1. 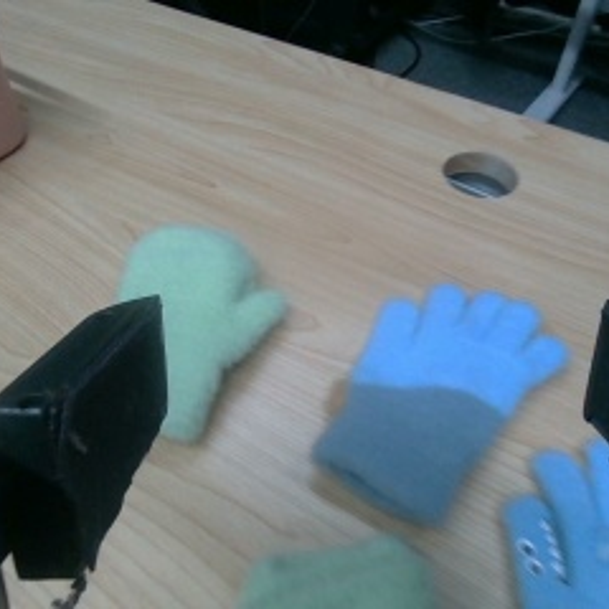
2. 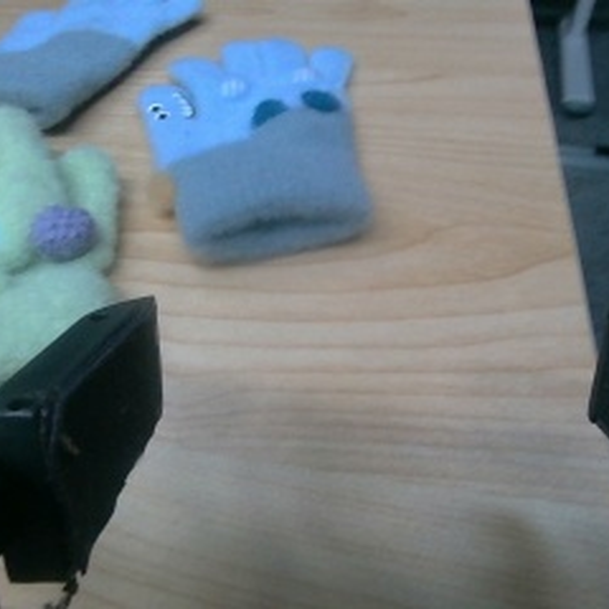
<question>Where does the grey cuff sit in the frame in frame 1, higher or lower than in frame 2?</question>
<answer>lower</answer>
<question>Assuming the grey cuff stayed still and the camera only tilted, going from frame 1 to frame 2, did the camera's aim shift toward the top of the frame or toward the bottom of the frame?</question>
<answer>toward the bottom of the frame</answer>
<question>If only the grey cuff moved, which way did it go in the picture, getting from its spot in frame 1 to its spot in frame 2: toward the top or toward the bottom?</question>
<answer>toward the top</answer>
